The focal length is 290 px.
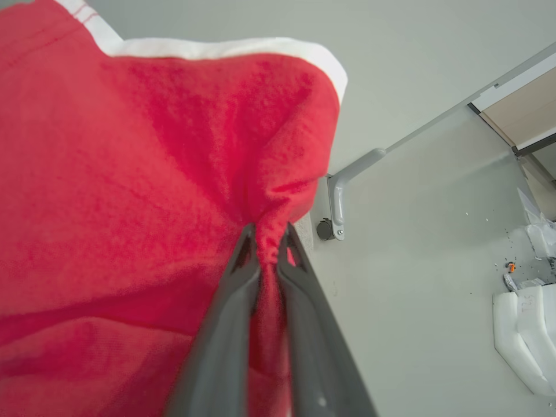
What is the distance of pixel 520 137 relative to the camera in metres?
3.111

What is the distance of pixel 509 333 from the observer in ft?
4.195

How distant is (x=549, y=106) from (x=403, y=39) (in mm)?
3330

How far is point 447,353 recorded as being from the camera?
3.573 ft

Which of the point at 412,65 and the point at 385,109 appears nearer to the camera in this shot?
the point at 412,65

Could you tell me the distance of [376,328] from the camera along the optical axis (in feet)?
3.031

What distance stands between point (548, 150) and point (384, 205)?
355.5 cm

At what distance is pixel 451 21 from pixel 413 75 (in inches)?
4.17

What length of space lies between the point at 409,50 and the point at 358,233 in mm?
663

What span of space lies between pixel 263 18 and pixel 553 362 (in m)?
1.683

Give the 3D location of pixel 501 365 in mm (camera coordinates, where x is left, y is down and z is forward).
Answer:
(-975, 685, 1283)

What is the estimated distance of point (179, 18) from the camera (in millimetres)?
456

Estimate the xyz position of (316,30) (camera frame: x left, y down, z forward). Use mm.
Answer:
(-65, -301, 483)

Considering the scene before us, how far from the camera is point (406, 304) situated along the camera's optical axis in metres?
1.058

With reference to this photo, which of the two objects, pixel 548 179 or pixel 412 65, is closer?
pixel 412 65

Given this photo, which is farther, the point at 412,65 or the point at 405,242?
the point at 405,242

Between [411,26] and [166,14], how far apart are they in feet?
1.335

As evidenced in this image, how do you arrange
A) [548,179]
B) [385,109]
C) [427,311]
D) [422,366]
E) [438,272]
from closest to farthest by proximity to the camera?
1. [385,109]
2. [422,366]
3. [427,311]
4. [438,272]
5. [548,179]

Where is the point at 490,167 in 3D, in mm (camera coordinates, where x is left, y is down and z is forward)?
(-1747, -336, 2443)

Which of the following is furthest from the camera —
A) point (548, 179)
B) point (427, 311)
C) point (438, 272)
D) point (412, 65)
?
point (548, 179)

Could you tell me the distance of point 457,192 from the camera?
70.22 inches

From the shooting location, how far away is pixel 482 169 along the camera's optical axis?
7.492 ft

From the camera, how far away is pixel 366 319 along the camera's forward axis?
91.5 cm
